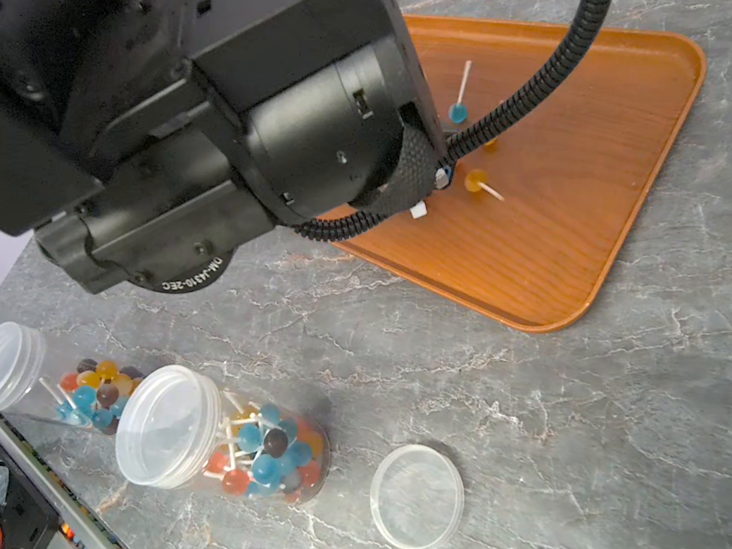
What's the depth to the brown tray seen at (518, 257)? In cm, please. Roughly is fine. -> That's 32 cm.
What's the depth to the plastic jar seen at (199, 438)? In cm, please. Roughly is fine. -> That's 22 cm.
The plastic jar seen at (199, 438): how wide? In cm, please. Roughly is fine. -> It measures about 6 cm.
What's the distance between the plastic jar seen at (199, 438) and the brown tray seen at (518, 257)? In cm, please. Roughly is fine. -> Best guess: 22 cm.
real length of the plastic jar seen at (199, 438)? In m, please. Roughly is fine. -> It's about 0.12 m long.
